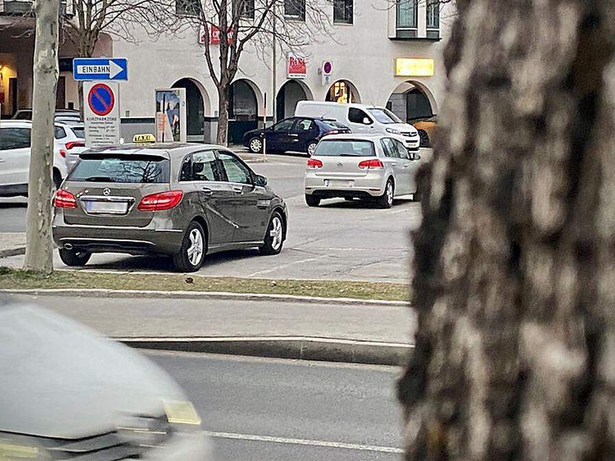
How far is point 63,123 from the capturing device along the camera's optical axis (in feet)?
88.9

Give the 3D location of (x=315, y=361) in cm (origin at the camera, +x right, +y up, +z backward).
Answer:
(6, -107, -991)

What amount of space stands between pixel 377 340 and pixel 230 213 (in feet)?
21.5

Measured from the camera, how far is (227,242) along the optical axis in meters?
16.4

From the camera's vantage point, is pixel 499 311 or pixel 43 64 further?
pixel 43 64

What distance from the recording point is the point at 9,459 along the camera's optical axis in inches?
156

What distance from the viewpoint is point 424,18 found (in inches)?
2195

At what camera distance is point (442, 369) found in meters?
1.44

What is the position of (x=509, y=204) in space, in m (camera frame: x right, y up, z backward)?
(0.22, 0.03, -1.33)

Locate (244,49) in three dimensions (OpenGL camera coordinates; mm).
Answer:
(-2578, 7384, -49456)

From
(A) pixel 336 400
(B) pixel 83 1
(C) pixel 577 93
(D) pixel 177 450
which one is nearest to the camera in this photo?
(C) pixel 577 93

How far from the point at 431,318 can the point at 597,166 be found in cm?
32

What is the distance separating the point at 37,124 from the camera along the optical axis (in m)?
13.9

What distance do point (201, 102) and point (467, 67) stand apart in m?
48.7

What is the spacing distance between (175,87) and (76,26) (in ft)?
26.3

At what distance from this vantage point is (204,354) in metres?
10.1

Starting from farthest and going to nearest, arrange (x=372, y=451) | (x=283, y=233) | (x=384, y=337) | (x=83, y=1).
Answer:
1. (x=83, y=1)
2. (x=283, y=233)
3. (x=384, y=337)
4. (x=372, y=451)

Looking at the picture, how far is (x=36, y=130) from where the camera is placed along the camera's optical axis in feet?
45.7

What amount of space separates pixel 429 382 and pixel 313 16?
50.4 m

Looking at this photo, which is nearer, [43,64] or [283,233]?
[43,64]

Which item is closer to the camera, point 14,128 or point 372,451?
point 372,451

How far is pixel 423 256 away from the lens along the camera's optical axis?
1487mm

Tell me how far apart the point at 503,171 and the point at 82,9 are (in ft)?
131
